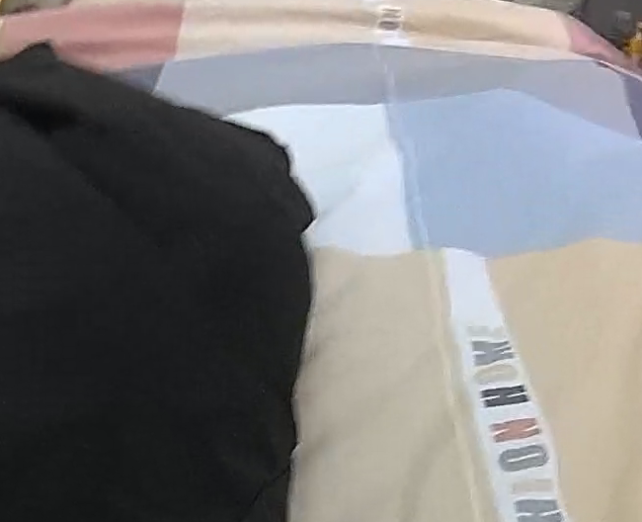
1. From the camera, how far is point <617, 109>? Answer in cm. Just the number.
50.4
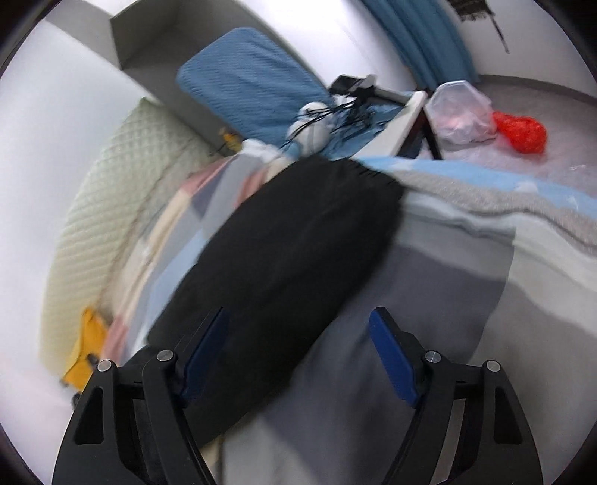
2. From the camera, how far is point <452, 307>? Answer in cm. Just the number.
10.5
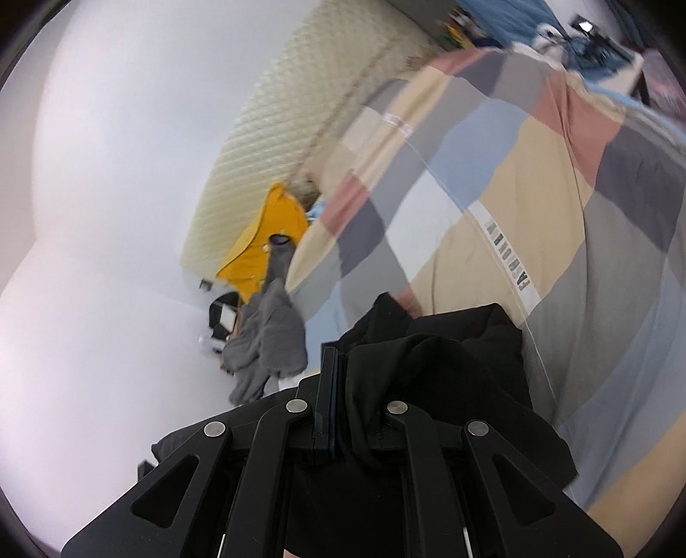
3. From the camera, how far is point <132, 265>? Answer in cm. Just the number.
140.5
